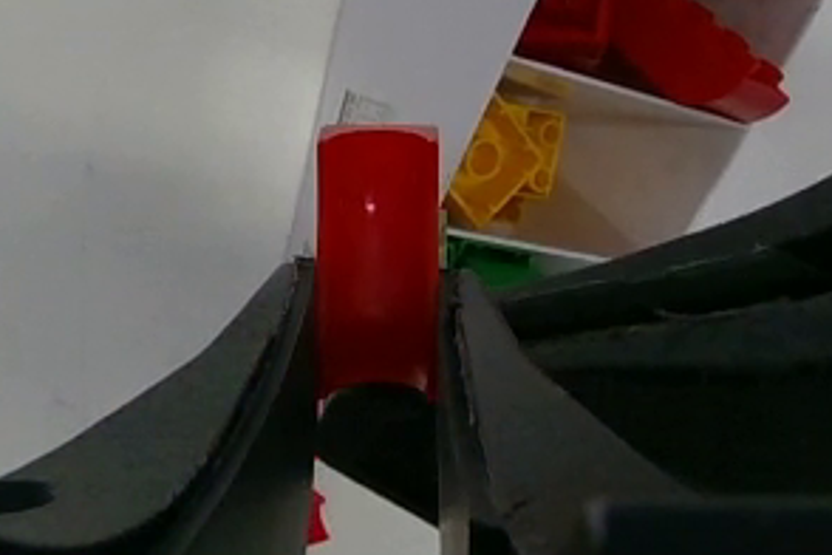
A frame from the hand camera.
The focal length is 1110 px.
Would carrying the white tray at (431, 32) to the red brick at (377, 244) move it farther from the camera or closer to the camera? closer
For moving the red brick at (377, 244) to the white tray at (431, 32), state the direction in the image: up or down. up
